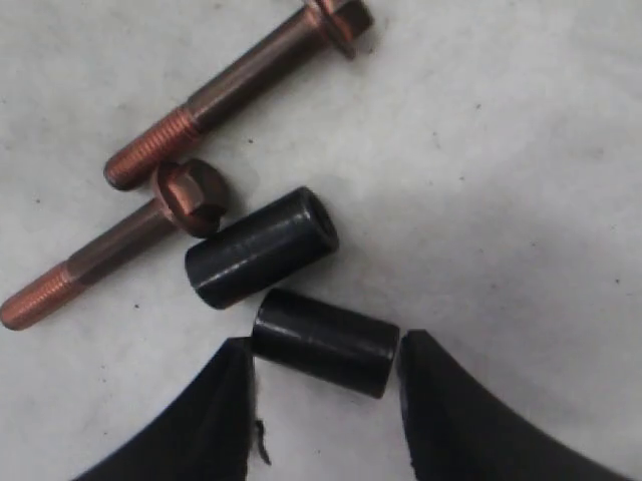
The bench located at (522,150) from the black sleeve located at (323,342), distance? Give it in centimetres. 6.5 centimetres.
How much jaw opening does the black sleeve require? Give it in centimetres. 1.8 centimetres.
Along its longest axis, how long is the black sleeve? Give it in centimetres. 3.5 centimetres.
